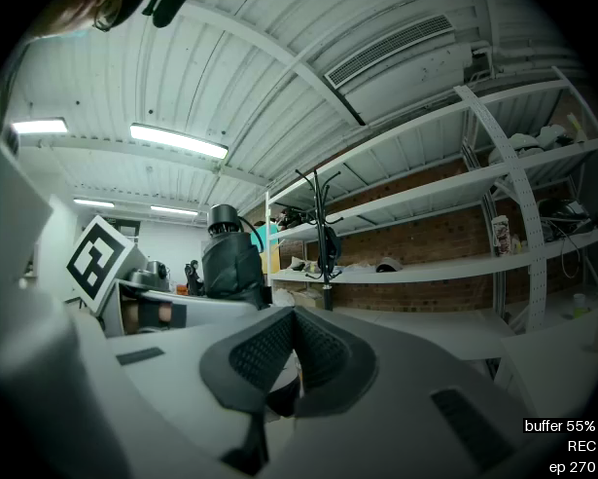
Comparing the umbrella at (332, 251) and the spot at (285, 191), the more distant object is the spot at (285, 191).
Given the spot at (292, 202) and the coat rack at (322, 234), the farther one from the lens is the spot at (292, 202).
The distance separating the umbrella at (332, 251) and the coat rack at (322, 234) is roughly 0.13 metres.
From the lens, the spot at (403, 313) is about 1.07 metres away.
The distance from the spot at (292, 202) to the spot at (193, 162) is 1.77 metres.
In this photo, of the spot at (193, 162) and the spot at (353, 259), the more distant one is the spot at (193, 162).
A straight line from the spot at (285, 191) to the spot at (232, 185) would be 2.10 metres long.
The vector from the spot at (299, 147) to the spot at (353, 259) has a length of 1.83 metres.
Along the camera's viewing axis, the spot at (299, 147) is 2.07 metres out.
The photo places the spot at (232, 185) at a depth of 2.93 metres.
